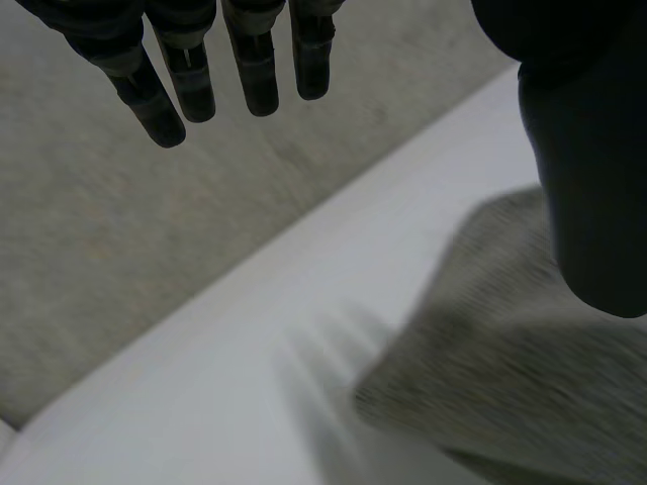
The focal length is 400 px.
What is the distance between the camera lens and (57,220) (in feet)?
1.89

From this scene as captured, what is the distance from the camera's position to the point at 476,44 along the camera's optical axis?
2.495ft

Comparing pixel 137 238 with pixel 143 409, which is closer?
pixel 143 409

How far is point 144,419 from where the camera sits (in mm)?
401

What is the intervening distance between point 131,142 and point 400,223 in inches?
16.50

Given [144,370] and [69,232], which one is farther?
[69,232]

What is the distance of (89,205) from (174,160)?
14.0 centimetres

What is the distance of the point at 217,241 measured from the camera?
0.66 m

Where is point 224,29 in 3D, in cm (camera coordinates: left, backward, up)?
(15.3, -60.4, 33.2)

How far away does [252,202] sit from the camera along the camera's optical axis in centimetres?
66.9

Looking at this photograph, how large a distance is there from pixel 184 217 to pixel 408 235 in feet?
1.25

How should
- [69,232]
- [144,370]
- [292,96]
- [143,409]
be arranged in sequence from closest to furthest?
[143,409], [144,370], [69,232], [292,96]

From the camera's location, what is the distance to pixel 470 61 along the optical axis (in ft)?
2.50

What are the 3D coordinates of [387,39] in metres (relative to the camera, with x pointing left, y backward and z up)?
(-0.112, -0.696, 0.364)

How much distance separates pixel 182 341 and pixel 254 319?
0.441 feet

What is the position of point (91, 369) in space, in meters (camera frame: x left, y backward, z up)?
(0.372, -0.629, -0.198)

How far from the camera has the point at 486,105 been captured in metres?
0.66

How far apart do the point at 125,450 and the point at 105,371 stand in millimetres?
266

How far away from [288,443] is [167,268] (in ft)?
1.48

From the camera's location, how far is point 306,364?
33.2 centimetres

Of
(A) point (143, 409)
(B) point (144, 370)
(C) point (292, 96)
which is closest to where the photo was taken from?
(A) point (143, 409)

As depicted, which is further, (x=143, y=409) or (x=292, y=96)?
(x=292, y=96)

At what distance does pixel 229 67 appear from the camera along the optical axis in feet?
2.02
